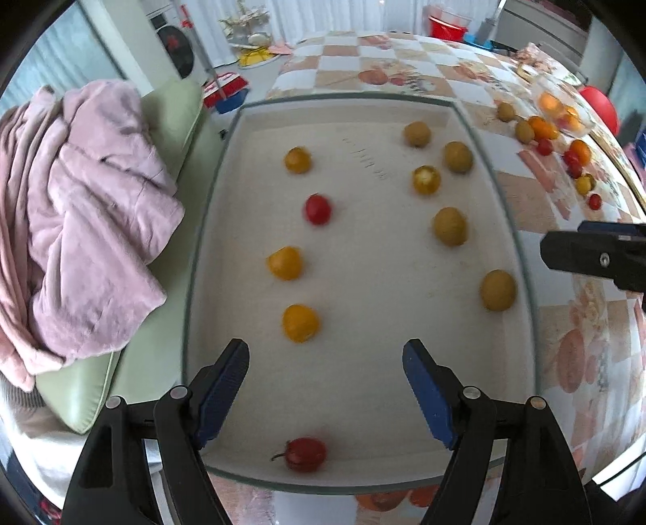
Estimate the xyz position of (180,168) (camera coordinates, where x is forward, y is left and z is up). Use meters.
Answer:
(0.526, 0.377, 0.279)

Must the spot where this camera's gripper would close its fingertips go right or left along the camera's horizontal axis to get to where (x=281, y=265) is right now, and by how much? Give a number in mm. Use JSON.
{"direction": "left", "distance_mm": 25}

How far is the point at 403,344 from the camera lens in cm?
14.2

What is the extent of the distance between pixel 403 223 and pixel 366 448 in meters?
0.15

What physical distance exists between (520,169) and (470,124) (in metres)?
0.08

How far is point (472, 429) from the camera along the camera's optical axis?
51 mm

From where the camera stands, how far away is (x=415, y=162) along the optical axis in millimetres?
186

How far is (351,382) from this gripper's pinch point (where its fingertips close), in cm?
3.3

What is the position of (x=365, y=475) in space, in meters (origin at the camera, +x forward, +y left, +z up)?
(0.106, -0.023, -0.113)

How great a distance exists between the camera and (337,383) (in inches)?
5.45

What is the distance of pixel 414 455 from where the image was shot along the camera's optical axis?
0.12 m

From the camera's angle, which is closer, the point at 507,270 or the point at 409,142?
the point at 507,270

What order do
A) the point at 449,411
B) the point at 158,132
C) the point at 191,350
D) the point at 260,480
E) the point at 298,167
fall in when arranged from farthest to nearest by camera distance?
the point at 158,132, the point at 298,167, the point at 191,350, the point at 260,480, the point at 449,411

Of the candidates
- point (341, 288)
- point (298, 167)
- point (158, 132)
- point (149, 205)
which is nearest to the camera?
point (341, 288)

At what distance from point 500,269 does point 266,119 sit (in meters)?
0.24

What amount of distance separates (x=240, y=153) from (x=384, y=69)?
256mm

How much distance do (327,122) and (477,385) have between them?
0.26 m

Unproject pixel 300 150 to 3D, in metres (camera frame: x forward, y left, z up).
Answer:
(0.175, 0.019, 0.097)

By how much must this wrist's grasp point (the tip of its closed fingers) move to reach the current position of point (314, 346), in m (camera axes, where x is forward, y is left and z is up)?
(0.016, 0.006, -0.008)

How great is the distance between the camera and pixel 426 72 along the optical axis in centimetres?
25.5

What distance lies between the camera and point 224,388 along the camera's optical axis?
79 millimetres

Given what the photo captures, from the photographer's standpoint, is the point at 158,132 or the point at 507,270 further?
the point at 158,132

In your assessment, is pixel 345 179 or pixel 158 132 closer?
pixel 345 179

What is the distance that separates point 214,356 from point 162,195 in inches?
13.65

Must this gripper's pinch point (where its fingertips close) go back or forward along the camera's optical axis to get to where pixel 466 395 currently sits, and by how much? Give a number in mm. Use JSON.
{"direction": "back", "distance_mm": 64}

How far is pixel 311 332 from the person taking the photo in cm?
13.7

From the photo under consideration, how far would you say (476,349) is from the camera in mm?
136
